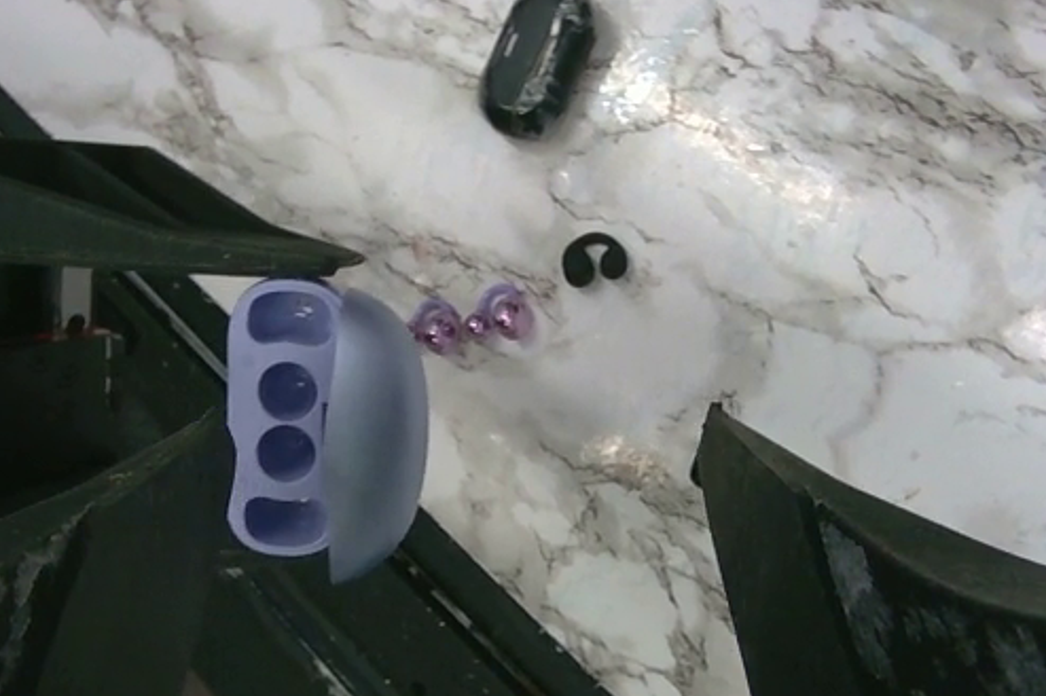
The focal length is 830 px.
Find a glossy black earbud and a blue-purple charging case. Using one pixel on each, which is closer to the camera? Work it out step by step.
Glossy black earbud: pixel (579, 267), depth ~ 34.0 cm
Blue-purple charging case: pixel (329, 407), depth ~ 17.1 cm
Depths: 17.1 < 34.0
Answer: blue-purple charging case
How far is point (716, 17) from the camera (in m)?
0.331
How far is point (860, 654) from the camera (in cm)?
8.4
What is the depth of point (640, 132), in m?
0.342
